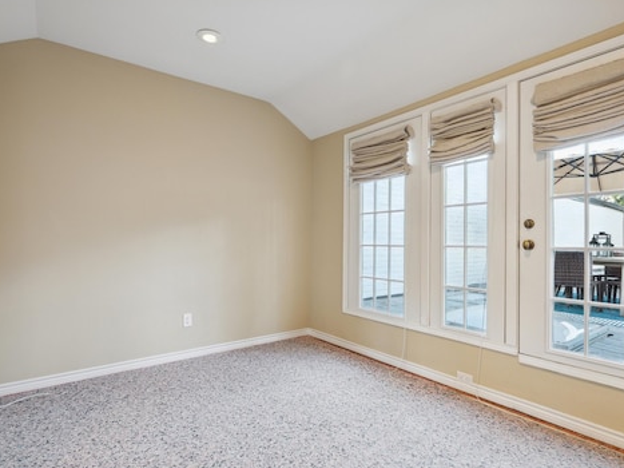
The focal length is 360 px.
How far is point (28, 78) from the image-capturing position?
8.10ft

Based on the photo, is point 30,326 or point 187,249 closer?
point 30,326

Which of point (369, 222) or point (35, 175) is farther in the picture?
point (369, 222)

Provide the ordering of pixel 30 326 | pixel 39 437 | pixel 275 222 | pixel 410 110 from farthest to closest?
pixel 275 222 → pixel 410 110 → pixel 30 326 → pixel 39 437

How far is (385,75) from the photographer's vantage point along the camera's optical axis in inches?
114

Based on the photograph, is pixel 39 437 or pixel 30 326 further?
pixel 30 326

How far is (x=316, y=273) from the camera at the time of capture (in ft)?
13.1

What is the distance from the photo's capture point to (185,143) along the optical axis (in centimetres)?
317

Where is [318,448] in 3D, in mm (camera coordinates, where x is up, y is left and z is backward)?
(-1116, -30, -1872)

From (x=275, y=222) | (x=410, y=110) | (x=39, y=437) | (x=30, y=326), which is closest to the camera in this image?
(x=39, y=437)

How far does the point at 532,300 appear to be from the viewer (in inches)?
90.7

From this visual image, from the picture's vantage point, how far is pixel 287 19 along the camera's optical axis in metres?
2.40

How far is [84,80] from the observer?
2.70 meters

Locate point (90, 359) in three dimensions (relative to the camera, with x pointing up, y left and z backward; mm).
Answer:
(-951, 1690, -2662)

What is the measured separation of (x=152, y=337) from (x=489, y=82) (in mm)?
3188

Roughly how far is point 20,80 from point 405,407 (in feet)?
11.2

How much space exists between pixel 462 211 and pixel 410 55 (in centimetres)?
118

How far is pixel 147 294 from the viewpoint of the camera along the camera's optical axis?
2.94 metres

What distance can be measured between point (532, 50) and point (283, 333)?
3121 millimetres

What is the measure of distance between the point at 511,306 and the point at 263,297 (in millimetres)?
2186

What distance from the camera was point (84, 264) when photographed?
8.73 feet

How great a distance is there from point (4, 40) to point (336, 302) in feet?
11.0

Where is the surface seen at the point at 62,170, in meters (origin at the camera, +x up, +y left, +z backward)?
(0.46, 1.84, -2.59)
